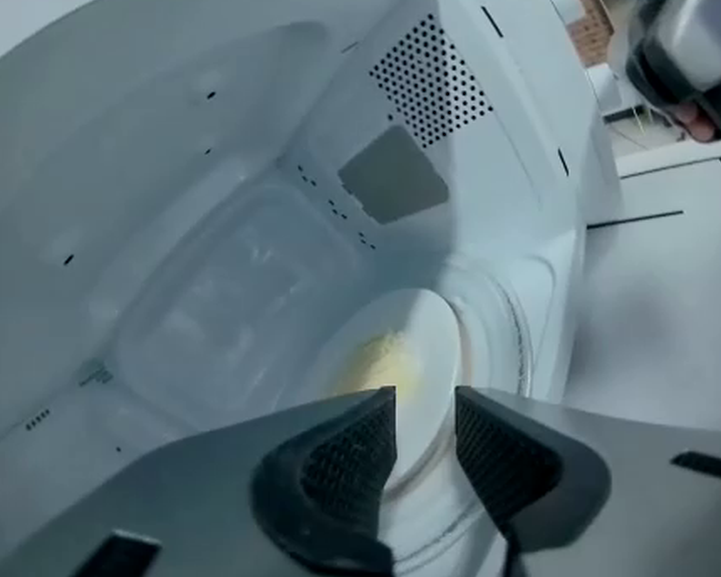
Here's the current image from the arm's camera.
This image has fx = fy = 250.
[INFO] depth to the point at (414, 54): 0.10 m
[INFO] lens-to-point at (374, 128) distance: 0.16 m
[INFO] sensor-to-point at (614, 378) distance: 0.10 m
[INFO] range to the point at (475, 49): 0.08 m
